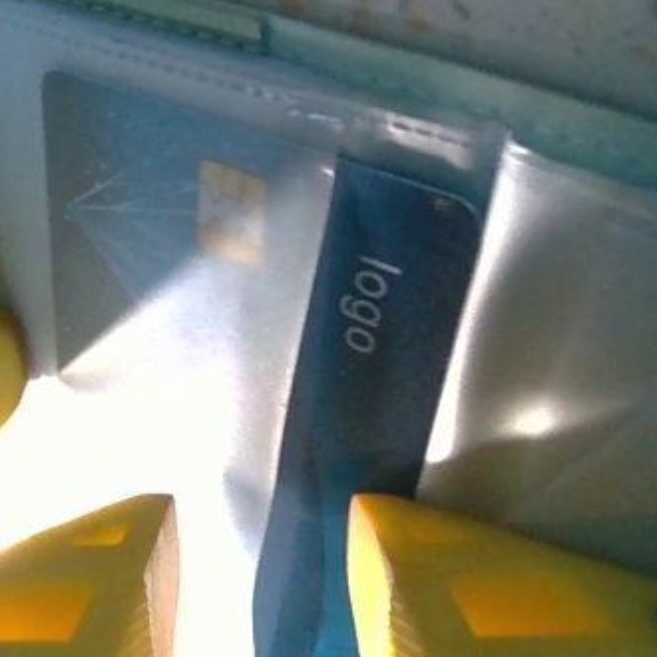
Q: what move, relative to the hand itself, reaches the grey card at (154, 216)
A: left 1.4 centimeters, up 3.3 centimeters, forward 1.8 centimeters
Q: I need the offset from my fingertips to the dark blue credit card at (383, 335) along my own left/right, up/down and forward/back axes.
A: right 1.2 centimeters, up 2.8 centimeters, back 0.0 centimeters
